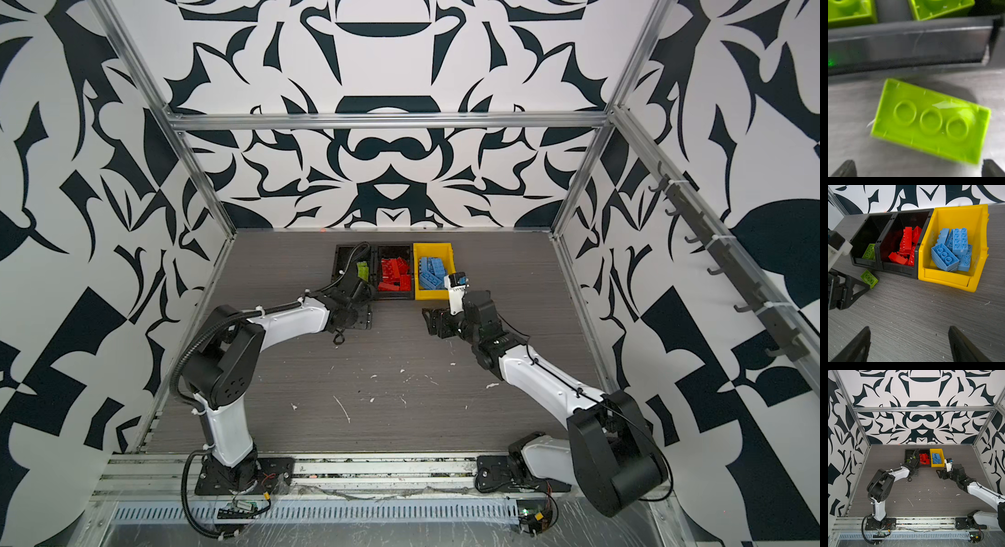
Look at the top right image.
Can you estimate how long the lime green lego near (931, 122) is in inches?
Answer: about 2.5 in
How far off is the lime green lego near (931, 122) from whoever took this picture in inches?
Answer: about 3.9 in
